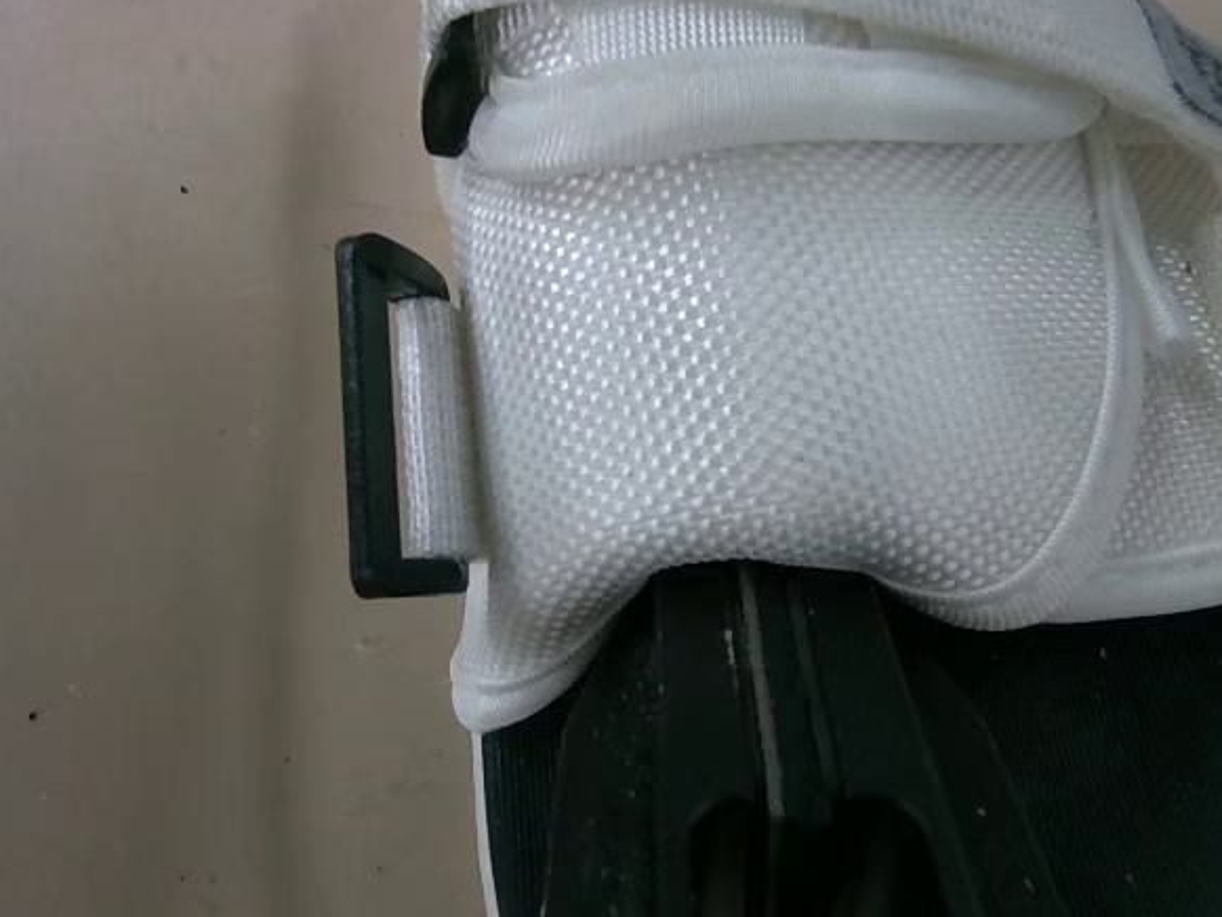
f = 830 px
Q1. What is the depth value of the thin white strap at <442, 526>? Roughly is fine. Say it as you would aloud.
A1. seven centimetres

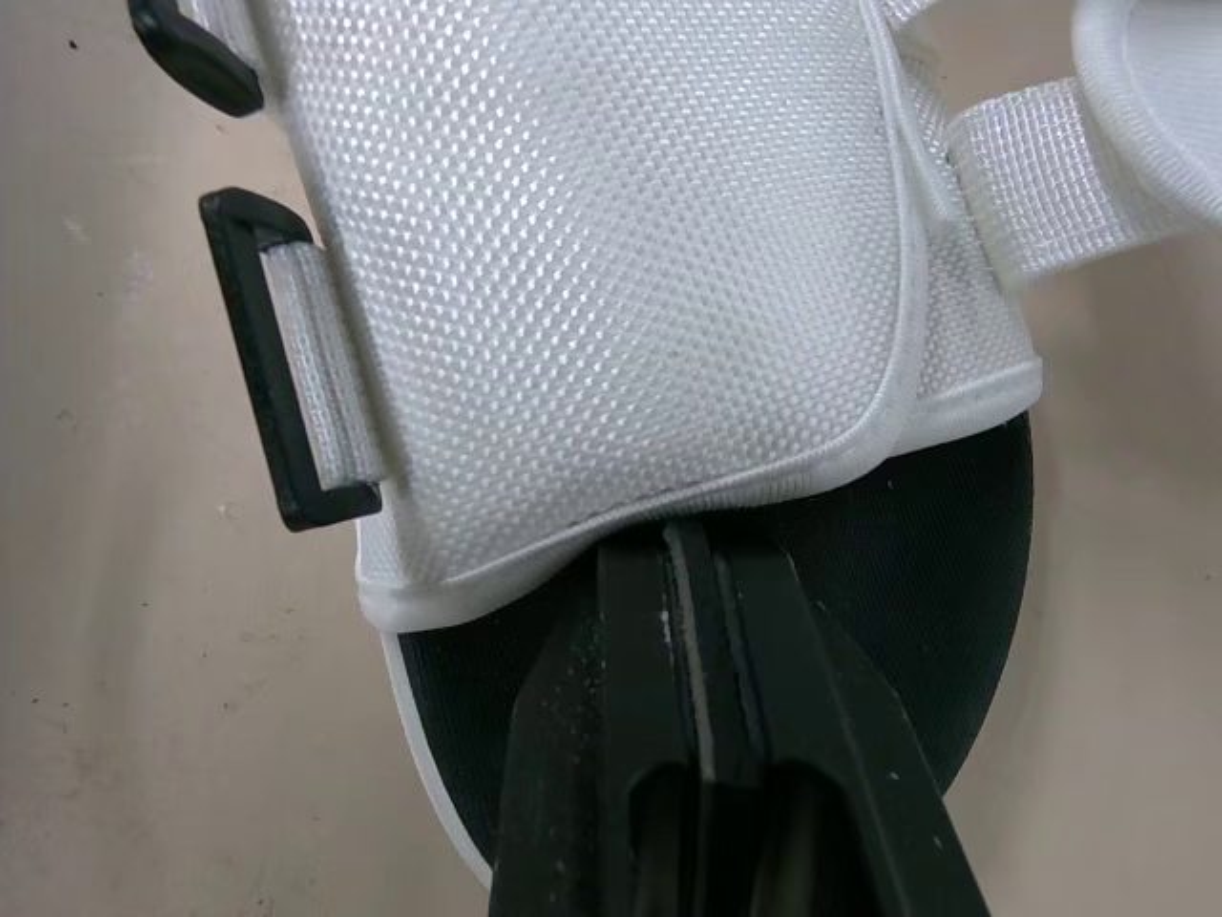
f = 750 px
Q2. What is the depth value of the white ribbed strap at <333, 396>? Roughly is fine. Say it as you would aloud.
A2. seven centimetres

